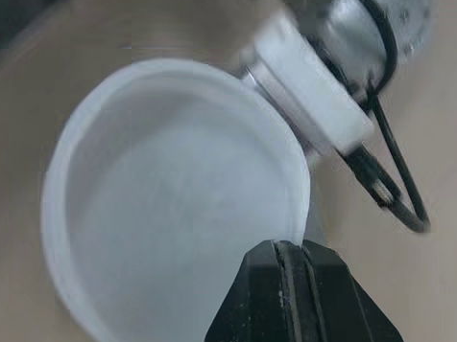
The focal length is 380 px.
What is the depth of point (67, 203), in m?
0.094
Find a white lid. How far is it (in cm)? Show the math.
Position in the image: (173, 213)
Endpoints: (81, 325), (250, 89)
Size in the image = √((250 - 81)² + (325 - 89)²) = 290 px
True size ≈ 7.5 cm
Distance from the camera = focal length × true size / size in the image = 380 × 7.5 / 290 = 9.8 cm
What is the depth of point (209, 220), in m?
0.107
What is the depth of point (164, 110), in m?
0.104
